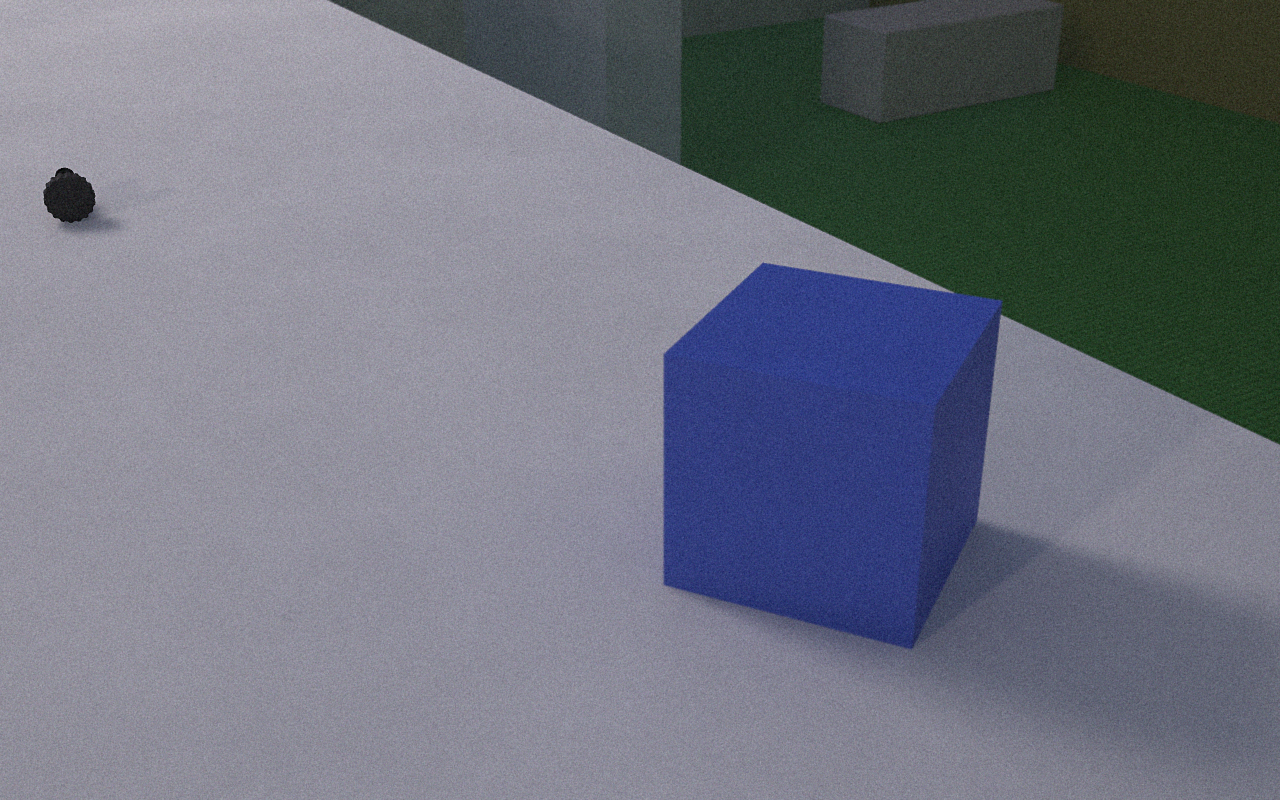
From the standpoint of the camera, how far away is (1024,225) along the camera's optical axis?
8.554 ft

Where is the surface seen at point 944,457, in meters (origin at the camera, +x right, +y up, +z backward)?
(0.049, -0.009, -0.232)

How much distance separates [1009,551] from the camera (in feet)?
0.868

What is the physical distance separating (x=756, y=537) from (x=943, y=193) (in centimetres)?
262.6

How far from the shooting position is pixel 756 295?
0.257 meters

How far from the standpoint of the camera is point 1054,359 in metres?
0.339

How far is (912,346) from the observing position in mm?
237

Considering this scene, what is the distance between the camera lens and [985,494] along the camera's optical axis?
11.14 inches

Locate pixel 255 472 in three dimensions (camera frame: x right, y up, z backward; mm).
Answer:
(-78, -15, -293)

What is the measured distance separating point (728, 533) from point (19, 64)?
48.6cm

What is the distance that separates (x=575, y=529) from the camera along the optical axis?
0.272 meters

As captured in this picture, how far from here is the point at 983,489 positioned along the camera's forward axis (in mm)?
285

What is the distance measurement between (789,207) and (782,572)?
2.505 m

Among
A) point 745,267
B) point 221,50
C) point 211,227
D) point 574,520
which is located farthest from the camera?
point 221,50

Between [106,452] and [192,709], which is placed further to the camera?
[106,452]

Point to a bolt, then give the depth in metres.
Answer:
(69, 196), 0.425 metres

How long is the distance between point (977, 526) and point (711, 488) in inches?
2.39

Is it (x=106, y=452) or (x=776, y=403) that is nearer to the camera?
(x=776, y=403)
